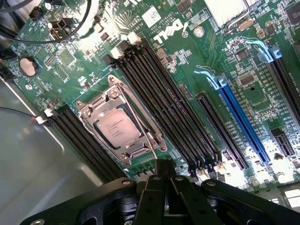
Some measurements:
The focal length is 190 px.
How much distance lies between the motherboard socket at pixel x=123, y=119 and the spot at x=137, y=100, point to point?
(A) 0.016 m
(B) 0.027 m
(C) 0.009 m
(B)
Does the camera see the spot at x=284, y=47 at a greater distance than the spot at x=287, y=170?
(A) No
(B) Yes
(A)
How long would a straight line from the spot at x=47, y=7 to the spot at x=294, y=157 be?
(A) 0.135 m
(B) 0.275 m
(B)
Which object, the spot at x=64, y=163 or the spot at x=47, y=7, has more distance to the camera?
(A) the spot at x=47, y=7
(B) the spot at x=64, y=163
(B)
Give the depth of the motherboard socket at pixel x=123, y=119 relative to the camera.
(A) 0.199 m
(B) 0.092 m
(A)
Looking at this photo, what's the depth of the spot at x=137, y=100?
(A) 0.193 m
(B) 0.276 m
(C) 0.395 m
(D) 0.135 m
(A)
